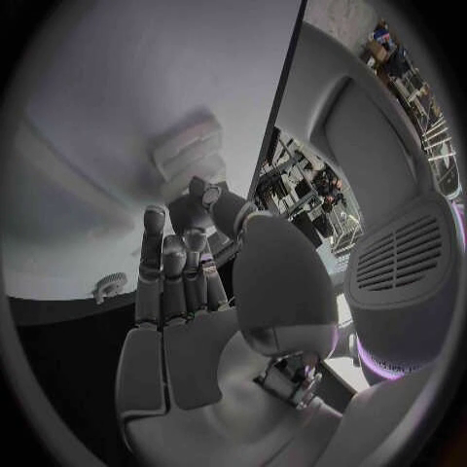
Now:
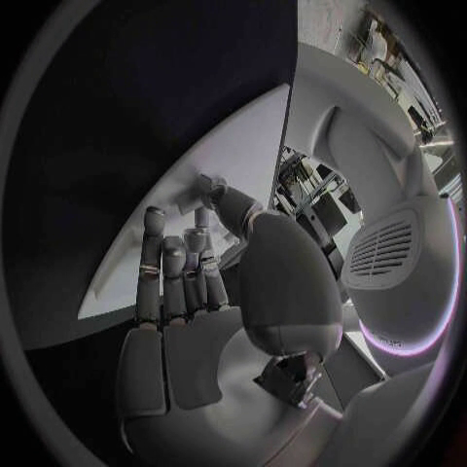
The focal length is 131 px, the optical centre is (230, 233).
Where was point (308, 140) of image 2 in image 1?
[307, 121]
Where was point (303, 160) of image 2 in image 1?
[282, 175]
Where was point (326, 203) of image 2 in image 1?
[302, 222]
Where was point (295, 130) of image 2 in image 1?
[292, 106]
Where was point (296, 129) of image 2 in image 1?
[293, 104]
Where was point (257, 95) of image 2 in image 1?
out of view
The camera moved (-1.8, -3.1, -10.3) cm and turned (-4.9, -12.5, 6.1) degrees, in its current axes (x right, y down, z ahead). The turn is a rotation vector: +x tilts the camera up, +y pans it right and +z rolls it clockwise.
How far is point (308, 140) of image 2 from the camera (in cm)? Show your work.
In image 1: (307, 121)
Lens distortion: too large to triangulate
Estimated depth ≈ 24.0 cm
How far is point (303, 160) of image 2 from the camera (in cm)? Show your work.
In image 1: (282, 175)
Lens distortion: too large to triangulate
Estimated depth ≈ 112.2 cm
